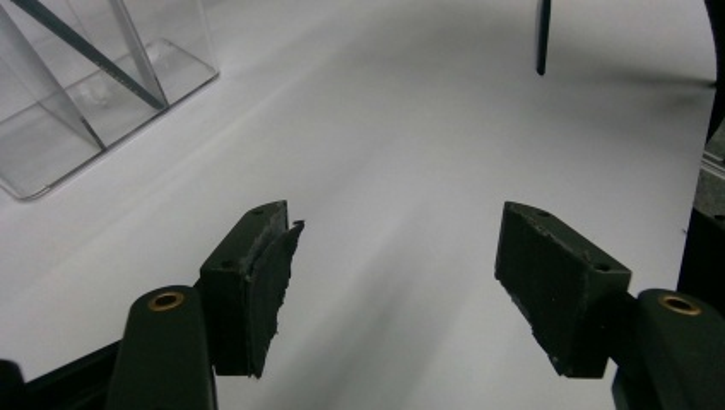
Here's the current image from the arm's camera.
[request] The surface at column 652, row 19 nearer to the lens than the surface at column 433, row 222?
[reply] no
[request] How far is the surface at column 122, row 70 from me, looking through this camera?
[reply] 17.9 cm
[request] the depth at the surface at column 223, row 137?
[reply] 21.1 cm
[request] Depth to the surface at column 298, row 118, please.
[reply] 22.4 cm
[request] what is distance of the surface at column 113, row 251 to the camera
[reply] 16.9 cm
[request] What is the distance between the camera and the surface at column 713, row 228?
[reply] 32.9 cm
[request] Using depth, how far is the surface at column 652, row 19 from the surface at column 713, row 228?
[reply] 19.6 cm
